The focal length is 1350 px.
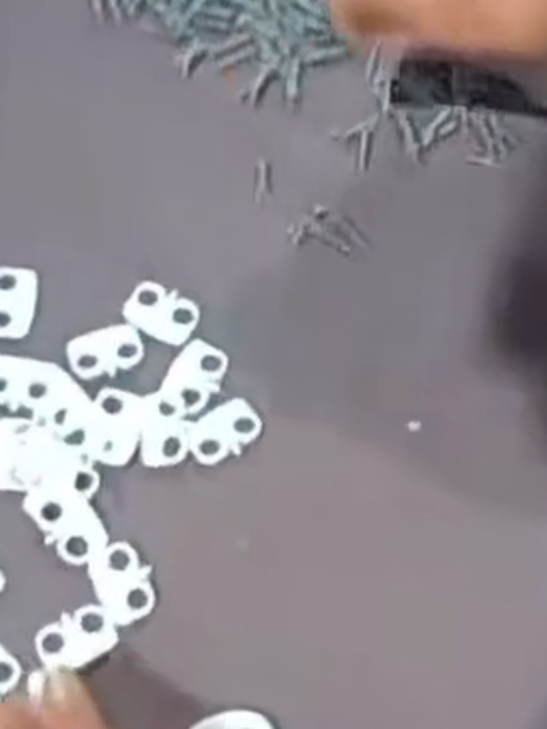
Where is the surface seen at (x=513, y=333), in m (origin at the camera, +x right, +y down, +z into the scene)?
(0.060, -0.008, 0.342)

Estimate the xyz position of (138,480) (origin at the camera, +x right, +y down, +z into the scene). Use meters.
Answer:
(-0.032, 0.028, 0.322)

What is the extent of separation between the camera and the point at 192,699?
30.5 centimetres

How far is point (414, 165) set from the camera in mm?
361

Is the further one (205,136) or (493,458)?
(205,136)

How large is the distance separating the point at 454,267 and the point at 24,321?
110 mm

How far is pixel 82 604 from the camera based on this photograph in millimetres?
310

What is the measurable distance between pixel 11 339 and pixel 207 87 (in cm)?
8.9

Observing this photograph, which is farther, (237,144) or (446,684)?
(237,144)

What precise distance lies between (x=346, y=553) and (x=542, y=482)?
5.0 cm

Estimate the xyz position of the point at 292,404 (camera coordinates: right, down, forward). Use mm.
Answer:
(5, 10, 334)

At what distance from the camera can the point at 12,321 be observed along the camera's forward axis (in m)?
0.338

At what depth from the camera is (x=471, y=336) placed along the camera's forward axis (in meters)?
0.342

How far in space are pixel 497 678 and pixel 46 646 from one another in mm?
104

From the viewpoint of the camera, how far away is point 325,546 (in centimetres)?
32.0

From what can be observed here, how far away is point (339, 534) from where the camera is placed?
0.321 m

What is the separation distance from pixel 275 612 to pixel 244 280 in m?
0.087

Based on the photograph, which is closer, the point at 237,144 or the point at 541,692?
the point at 541,692

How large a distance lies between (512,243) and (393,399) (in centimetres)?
5.2

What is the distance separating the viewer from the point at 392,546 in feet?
1.050

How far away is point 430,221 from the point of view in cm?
35.5
